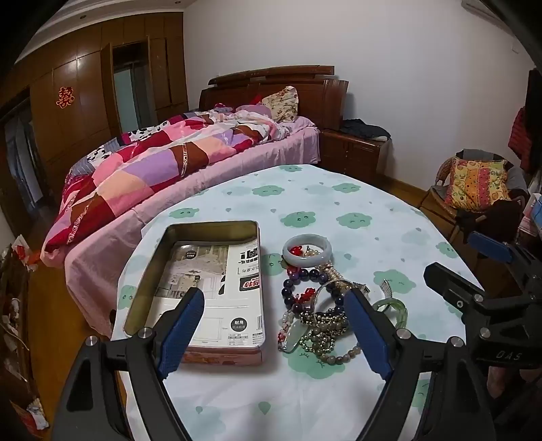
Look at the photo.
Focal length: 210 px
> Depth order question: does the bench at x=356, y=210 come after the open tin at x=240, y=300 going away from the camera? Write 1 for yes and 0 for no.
1
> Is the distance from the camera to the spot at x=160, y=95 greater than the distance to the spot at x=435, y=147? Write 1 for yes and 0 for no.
1
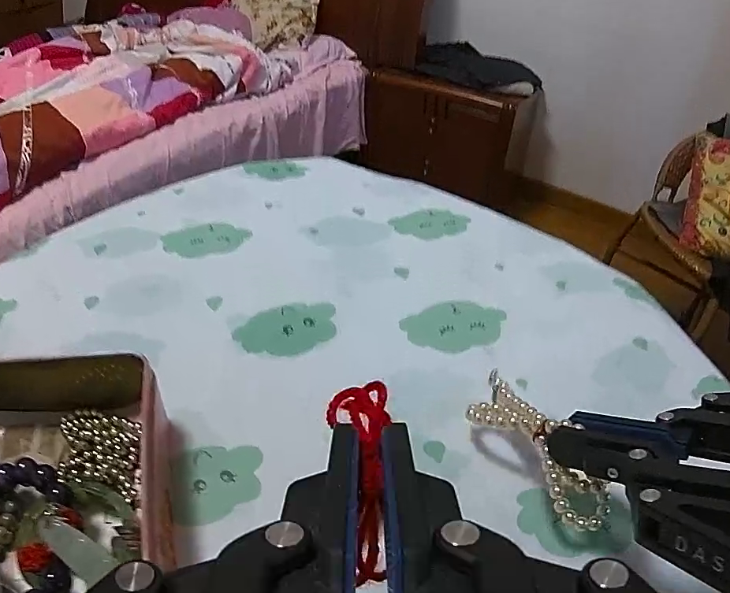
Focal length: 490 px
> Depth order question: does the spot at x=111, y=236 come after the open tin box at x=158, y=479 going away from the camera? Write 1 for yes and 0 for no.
1
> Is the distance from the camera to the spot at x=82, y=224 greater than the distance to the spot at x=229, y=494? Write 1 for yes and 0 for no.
1
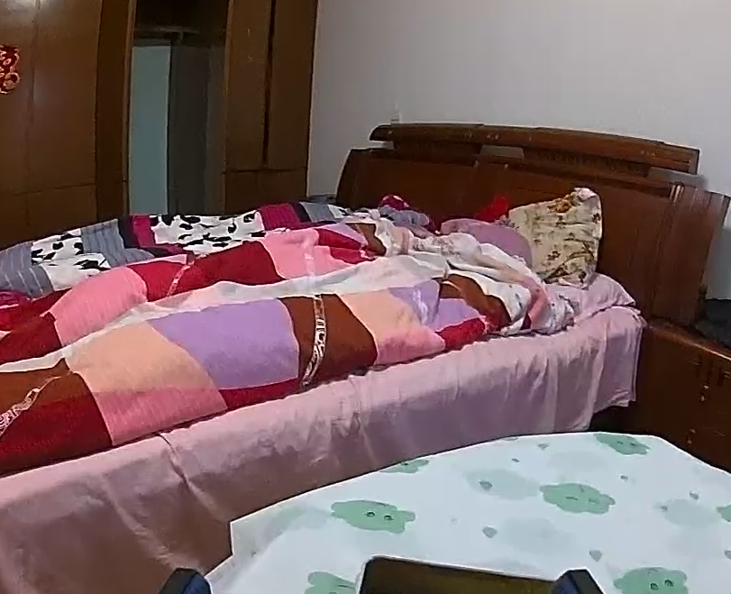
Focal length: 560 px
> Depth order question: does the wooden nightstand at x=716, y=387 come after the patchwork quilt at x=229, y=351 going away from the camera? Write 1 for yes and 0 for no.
1
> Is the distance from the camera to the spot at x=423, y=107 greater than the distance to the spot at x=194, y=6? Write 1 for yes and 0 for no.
0
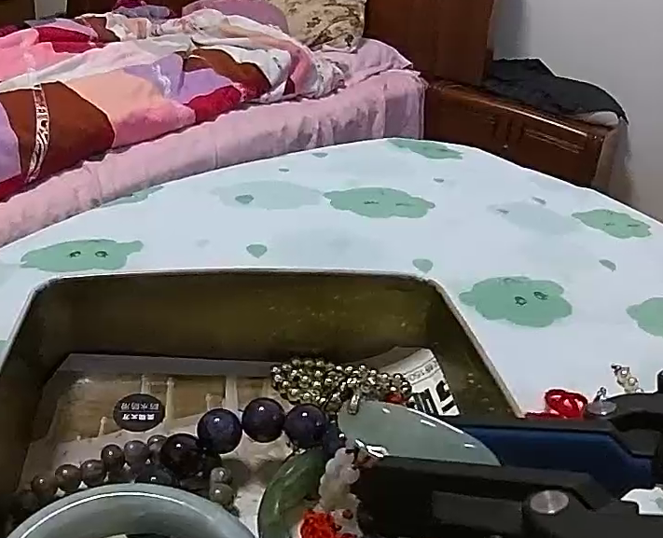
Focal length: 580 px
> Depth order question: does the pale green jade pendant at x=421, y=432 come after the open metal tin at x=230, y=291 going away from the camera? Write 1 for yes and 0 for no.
0
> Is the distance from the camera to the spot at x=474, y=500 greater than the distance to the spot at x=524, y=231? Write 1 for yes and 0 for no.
0
